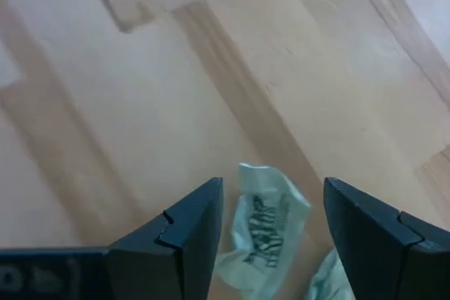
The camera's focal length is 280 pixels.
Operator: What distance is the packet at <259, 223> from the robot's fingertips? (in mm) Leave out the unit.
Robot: 18
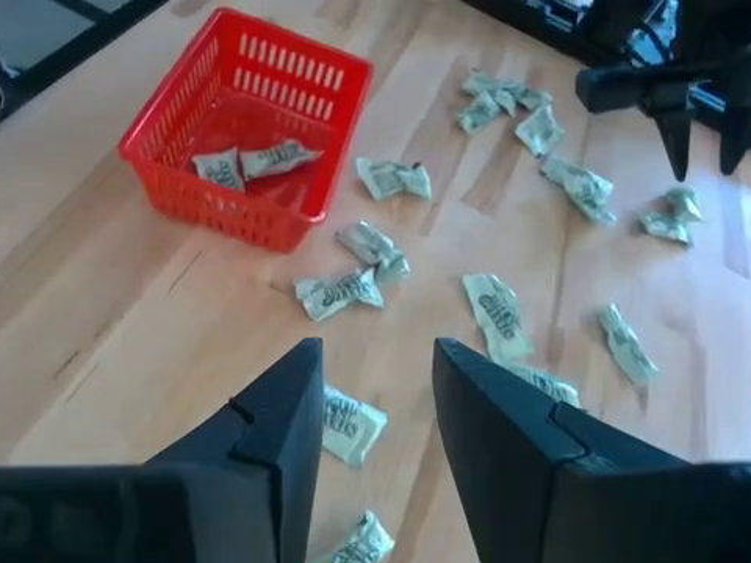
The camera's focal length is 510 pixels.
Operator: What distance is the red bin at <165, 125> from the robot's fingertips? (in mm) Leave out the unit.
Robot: 247
